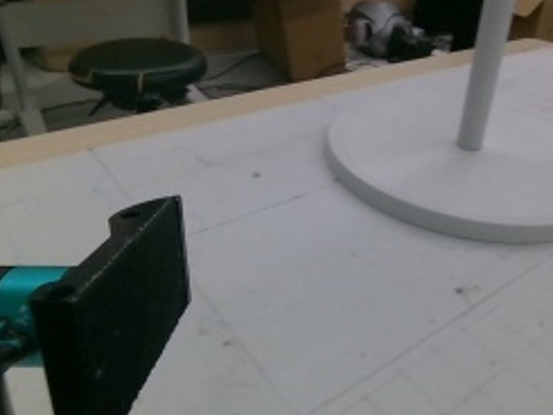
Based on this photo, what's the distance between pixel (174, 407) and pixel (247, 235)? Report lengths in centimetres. ~10.8 cm.
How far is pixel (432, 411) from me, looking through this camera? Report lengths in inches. ~7.1 in.
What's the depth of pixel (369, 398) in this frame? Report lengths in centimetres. ~18.7 cm.
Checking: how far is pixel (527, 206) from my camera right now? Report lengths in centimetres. ~27.9 cm.
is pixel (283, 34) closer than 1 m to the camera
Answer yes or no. No.
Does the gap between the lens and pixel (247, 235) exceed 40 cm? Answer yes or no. No.
